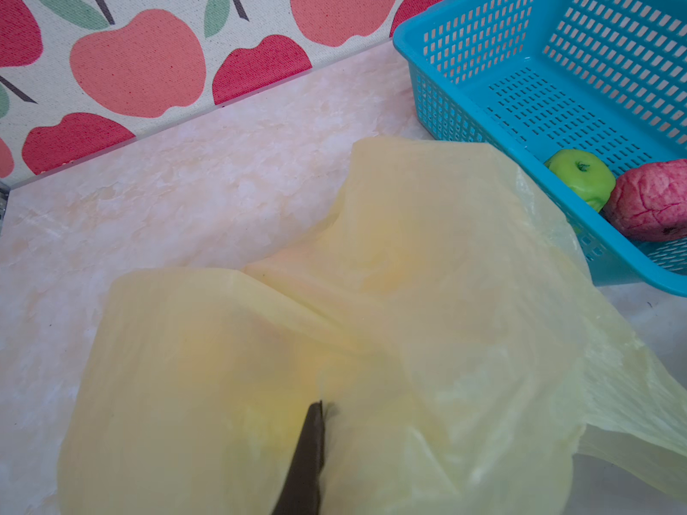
distance from camera to pixel (475, 88)	42.6 cm
deeper object, pixel (141, 101) vs pixel (570, 183)	Pixel (141, 101)
camera range to pixel (180, 54)	42.3 cm
pixel (378, 104) distance from lens	43.7 cm
depth at pixel (217, 87)	48.2 cm
